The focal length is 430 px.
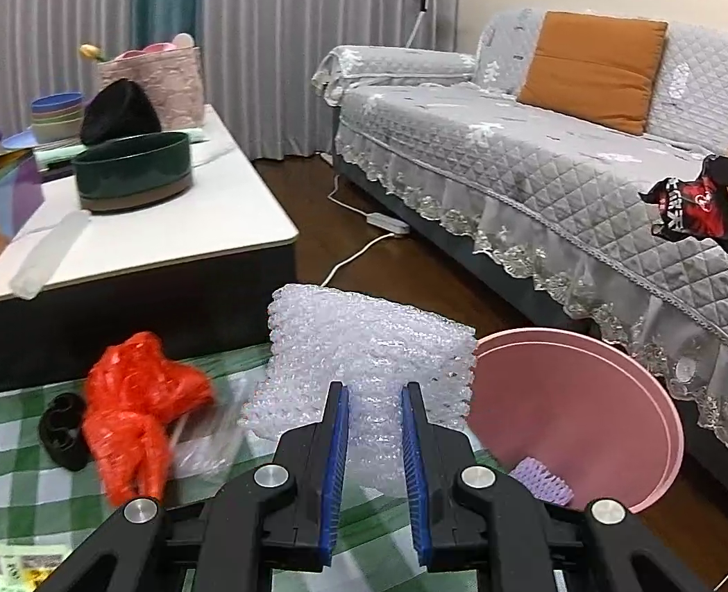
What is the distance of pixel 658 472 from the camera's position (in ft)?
1.014

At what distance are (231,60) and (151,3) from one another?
51.3cm

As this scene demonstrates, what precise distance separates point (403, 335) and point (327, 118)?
2.216m

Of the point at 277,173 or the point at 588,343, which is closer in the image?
the point at 588,343

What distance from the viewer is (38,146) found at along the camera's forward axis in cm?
59.1

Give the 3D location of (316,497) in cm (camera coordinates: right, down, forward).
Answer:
(-0.9, 3.7, 7.3)

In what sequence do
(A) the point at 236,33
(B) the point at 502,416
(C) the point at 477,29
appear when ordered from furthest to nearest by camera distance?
(C) the point at 477,29 → (A) the point at 236,33 → (B) the point at 502,416

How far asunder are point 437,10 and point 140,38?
1537 millimetres

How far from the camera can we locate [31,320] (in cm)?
26.7

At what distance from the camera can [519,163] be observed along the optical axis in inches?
30.34

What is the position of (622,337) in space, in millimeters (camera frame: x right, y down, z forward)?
(431, 72, 621)

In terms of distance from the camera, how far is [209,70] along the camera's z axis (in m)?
1.766

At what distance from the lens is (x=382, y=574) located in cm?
20.4

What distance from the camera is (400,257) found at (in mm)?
1214

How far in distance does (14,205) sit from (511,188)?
829 mm

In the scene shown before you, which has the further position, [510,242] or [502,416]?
[510,242]

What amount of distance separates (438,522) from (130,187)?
423 mm

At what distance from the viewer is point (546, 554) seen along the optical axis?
5.3 cm

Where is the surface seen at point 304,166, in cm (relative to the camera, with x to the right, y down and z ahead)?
(-29.7, -63.6, 203.3)

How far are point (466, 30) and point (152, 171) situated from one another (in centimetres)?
221.8

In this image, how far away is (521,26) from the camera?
1.447 metres

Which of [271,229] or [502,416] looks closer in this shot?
[271,229]

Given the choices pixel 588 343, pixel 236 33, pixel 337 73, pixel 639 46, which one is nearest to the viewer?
pixel 588 343
